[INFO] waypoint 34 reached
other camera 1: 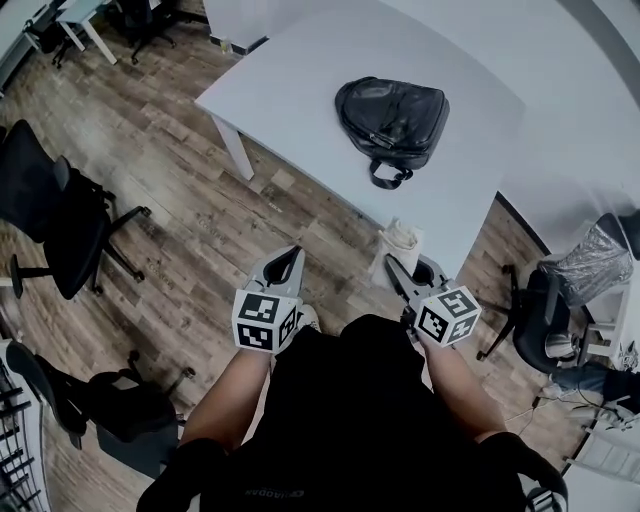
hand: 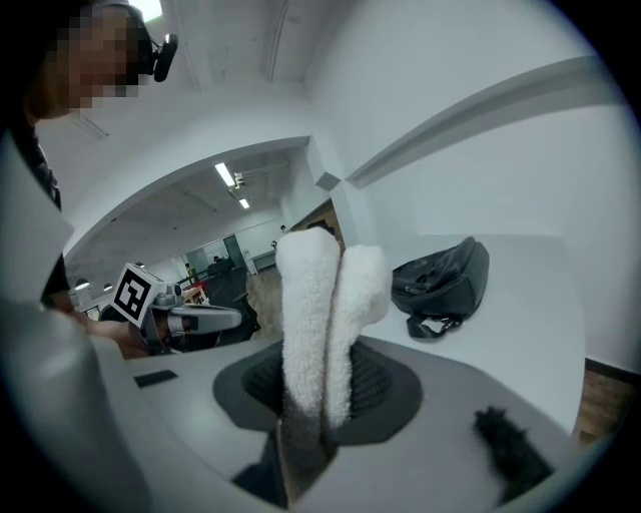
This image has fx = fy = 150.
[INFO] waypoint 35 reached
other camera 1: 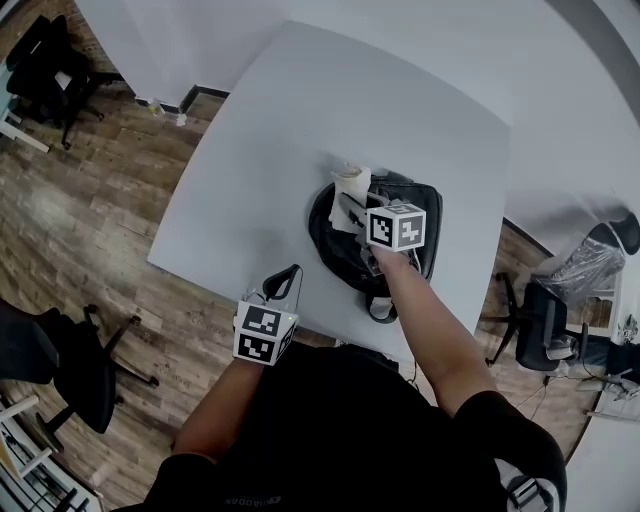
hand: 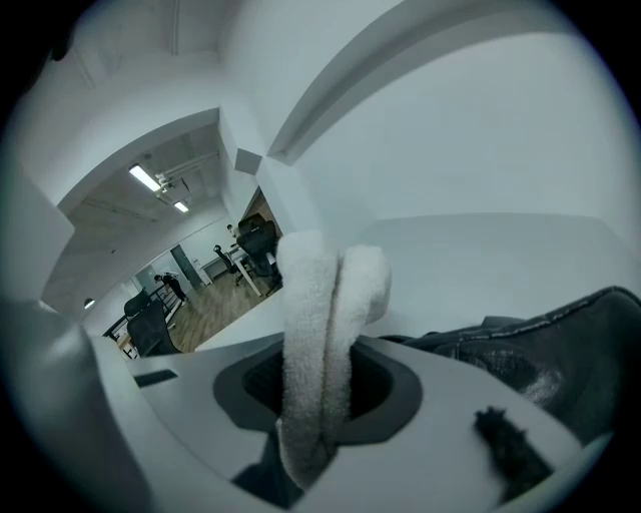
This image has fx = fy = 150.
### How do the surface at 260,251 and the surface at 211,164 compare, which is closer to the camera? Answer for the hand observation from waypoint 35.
The surface at 260,251.

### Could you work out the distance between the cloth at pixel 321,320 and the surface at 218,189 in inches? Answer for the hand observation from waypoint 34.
216.5 in.

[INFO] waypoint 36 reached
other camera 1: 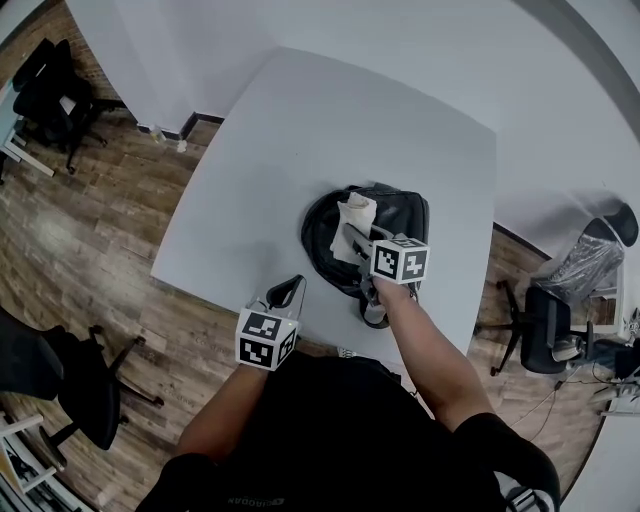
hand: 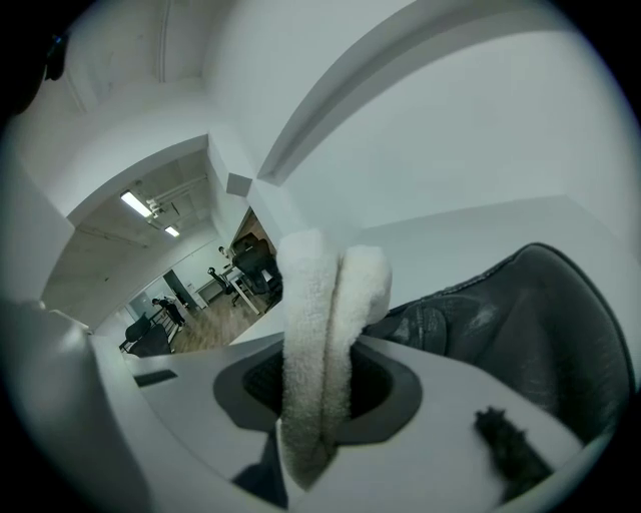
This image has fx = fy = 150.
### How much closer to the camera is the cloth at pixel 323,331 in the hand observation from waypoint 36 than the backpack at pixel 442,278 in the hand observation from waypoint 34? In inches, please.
8.6 in.

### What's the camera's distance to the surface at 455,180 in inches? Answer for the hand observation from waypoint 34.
28.2 in.

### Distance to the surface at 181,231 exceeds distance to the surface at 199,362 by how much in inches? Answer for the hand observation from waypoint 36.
154.5 in.

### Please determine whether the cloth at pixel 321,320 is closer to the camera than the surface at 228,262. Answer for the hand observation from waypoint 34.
Yes.

